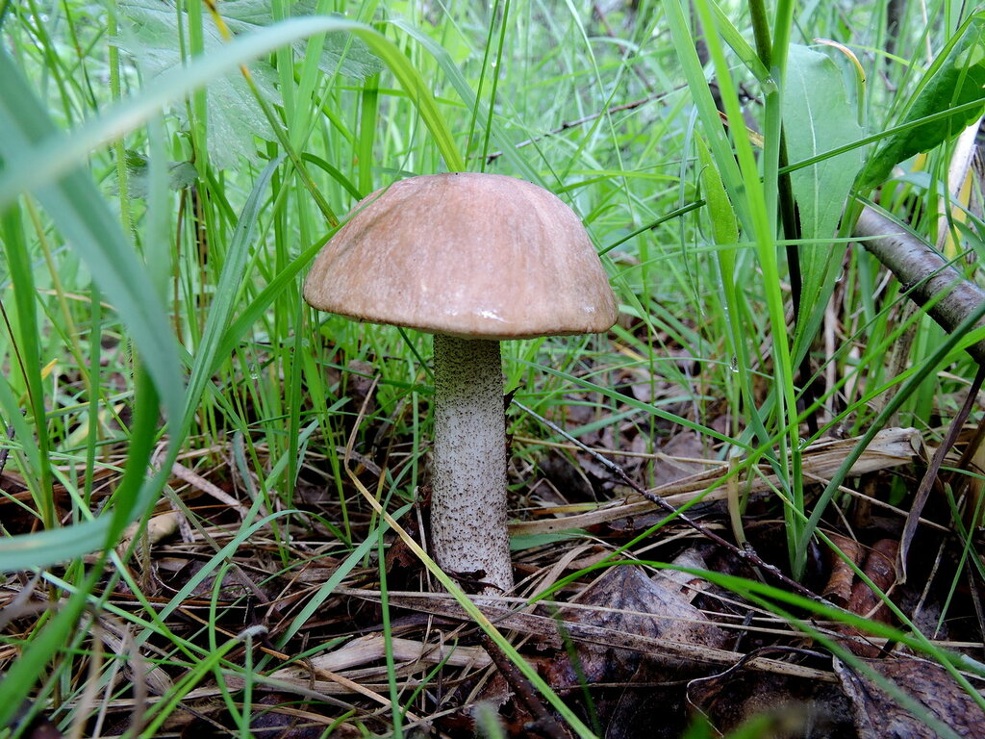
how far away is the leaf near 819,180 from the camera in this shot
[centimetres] 20.5 cm
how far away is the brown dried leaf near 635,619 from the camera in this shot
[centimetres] 20.4 cm
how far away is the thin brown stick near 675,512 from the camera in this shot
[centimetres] 18.6 cm
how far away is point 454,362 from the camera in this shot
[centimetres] 22.9 cm
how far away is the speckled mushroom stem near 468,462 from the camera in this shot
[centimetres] 23.6 cm
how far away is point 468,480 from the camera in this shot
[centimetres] 23.6 cm
